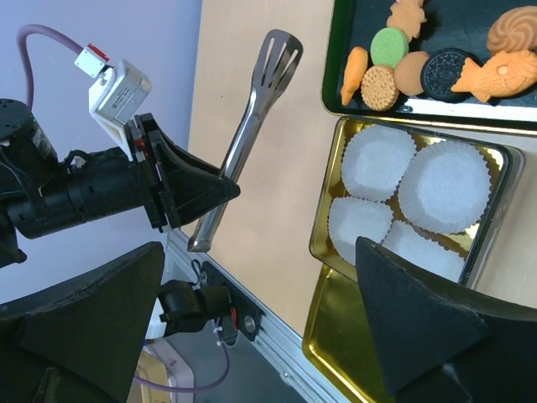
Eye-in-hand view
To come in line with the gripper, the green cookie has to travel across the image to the left.
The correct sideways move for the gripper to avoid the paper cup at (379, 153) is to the left.
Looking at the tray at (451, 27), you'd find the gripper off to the left in this shot.
